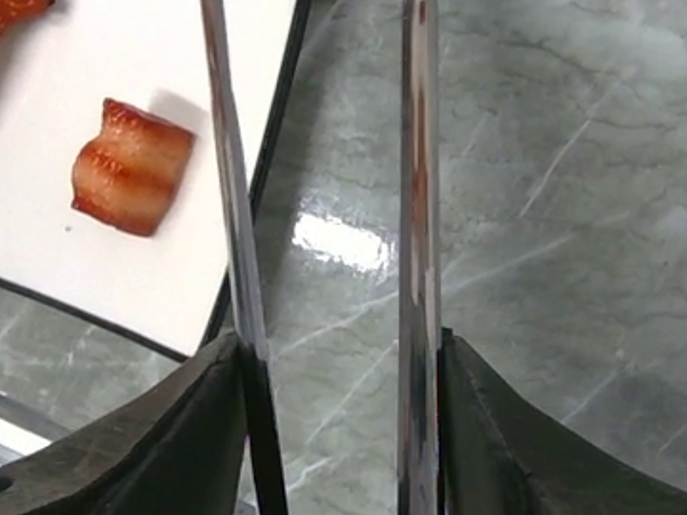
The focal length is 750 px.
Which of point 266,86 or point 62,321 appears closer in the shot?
point 266,86

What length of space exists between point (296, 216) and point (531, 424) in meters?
0.140

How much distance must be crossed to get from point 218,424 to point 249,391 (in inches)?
1.00

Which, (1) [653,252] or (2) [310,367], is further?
(2) [310,367]

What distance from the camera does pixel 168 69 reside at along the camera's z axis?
0.715 ft

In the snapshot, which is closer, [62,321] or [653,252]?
[653,252]

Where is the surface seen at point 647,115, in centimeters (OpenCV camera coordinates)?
(8.0, -3.7, 19.4)

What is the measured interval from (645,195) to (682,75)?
0.105 ft

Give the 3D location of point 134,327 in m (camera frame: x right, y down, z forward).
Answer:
(-0.063, 0.021, 0.228)

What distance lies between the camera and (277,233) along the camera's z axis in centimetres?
22.9

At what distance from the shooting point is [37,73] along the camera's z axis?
9.14 inches

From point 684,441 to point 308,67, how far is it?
15.0cm

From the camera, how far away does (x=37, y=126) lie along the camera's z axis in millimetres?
235

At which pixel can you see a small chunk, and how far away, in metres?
(132,168), 0.204 metres

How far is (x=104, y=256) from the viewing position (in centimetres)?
23.1

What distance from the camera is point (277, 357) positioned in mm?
236

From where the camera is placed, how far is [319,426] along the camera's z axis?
0.237 meters

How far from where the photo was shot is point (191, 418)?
103mm
